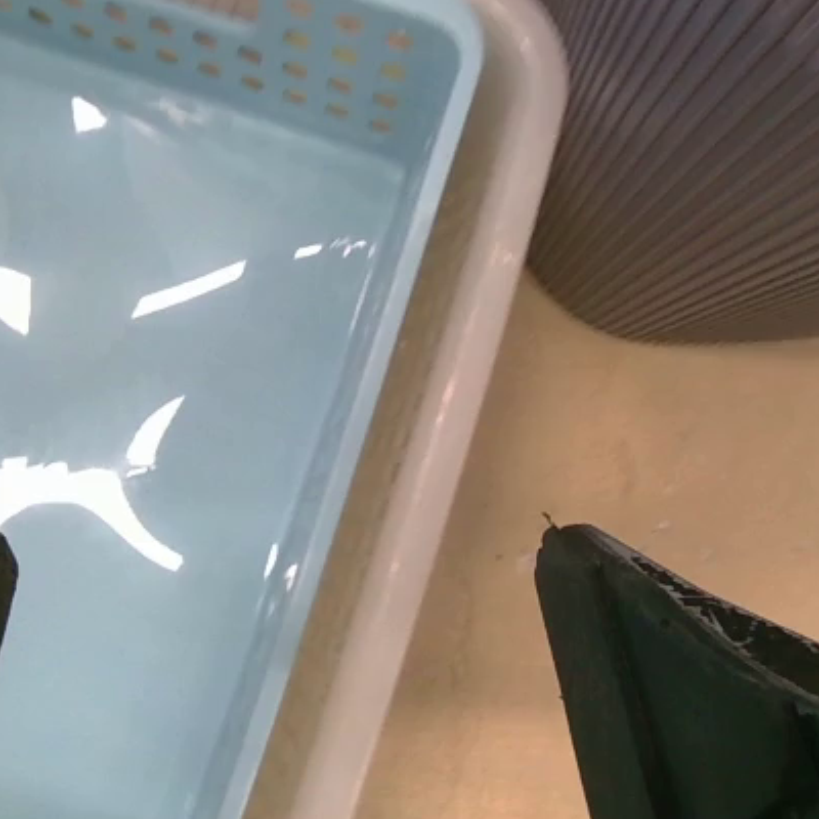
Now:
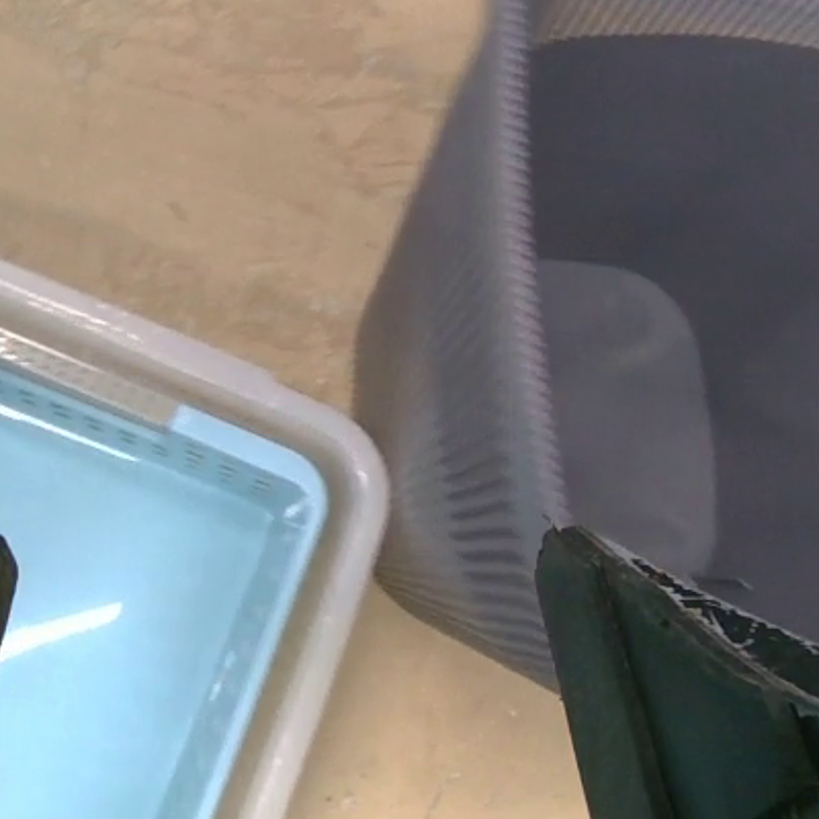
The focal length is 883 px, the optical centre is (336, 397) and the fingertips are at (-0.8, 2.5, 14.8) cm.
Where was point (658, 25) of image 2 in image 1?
out of view
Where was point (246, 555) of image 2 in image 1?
[370, 231]
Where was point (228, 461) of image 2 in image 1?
[338, 65]
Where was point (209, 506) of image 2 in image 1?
[318, 166]
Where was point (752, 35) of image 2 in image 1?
out of view
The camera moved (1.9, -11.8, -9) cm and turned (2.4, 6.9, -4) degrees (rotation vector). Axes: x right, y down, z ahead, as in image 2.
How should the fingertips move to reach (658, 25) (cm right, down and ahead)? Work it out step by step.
Match in image 1: out of view, so can't triangulate
Depth by eye ≈ 28.9 cm
Right of the camera = (x - centre x) × depth / focal length = (658 - 336) × 28.9 / 883 = 10.5 cm
Down from the camera = (y - centre y) × depth / focal length = (25 - 397) × 28.9 / 883 = -12.2 cm
Offset = (right, down, depth) - fingertips = (10.5, -12.2, 28.9) - (-0.8, 2.5, 14.8) = (11.3, -14.7, 14.1) cm
If I closed now, would that point be between the fingertips? no
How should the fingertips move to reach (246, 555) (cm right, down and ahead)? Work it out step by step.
Match in image 1: (370, 231)
Lens distortion: small
With the camera's turn undone = (370, 231) rotated by (-2.4, -6.9, 4) degrees = (274, 268)
Disparity in y = 268 - 555 = -287 px
Pixels from centre = 268 - 397 = -129 px
Depth = (focal length × move down - pixels from centre × move ahead) / disparity = (883 × (-11.8) - (-129) × (-9)) / (-287) = (-10419.4 - 1161) / (-287) = -11580.4 / (-287) = 40.3 cm
Right of the camera = (x - centre x) × depth / focal length = (246 - 336) × 40.3 / 883 = -4.1 cm
Down from the camera = (y - centre y) × depth / focal length = (555 - 397) × 40.3 / 883 = 7.2 cm
Offset = (right, down, depth) - fingertips = (-4.1, 7.2, 40.3) - (-0.8, 2.5, 14.8) = (-3.3, 4.7, 25.5) cm
If I closed now, would that point be between the fingertips? no
